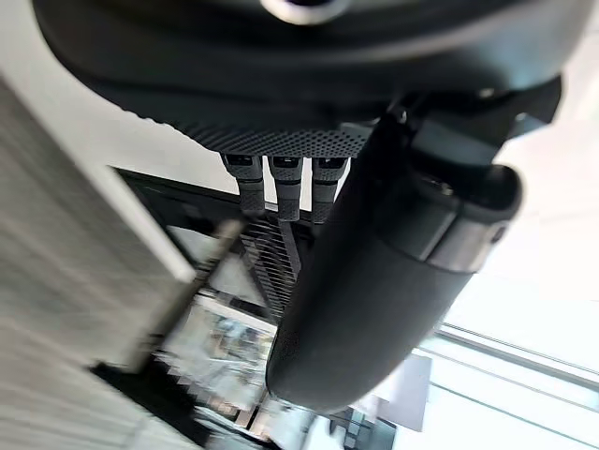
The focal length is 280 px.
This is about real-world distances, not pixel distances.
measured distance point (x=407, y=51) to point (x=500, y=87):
17 millimetres
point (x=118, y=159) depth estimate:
550 millimetres
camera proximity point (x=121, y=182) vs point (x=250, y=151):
Point (x=250, y=151)
